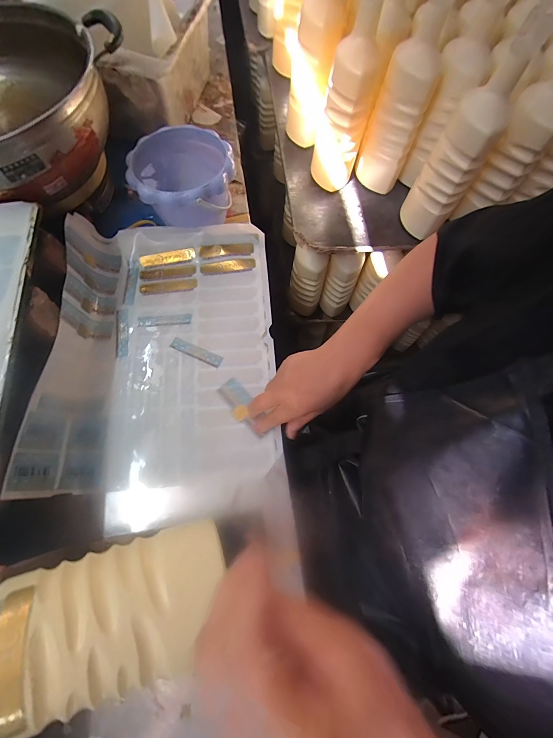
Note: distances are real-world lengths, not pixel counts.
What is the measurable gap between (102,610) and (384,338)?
37.0cm

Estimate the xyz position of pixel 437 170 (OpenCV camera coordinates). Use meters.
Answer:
(0.231, -0.283, 0.423)

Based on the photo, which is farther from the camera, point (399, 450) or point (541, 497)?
point (399, 450)

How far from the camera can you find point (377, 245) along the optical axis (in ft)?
1.664

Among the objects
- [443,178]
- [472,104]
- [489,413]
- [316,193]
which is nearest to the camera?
[489,413]

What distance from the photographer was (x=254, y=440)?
408mm

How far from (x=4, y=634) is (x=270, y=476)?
0.866ft

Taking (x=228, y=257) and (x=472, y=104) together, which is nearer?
(x=472, y=104)

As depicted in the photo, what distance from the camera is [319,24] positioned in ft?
1.418

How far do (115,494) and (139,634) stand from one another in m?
0.198

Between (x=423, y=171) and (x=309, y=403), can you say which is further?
(x=423, y=171)

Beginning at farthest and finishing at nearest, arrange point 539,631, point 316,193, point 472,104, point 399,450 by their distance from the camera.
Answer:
point 316,193 → point 472,104 → point 399,450 → point 539,631

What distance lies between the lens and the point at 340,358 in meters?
0.364

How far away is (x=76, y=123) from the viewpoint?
0.381 meters

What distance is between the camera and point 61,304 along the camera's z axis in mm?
398

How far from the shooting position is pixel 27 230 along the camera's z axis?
1.181ft

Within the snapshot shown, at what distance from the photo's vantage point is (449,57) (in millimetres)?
405

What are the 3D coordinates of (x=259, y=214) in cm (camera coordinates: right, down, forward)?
(-6.3, -56.6, 108.7)

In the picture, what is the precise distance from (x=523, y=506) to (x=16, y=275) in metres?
0.518

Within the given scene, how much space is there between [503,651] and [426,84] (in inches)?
23.85

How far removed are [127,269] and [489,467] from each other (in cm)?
55.4

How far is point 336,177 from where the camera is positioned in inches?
20.61

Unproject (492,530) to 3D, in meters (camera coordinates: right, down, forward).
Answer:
(0.145, 0.108, 0.198)
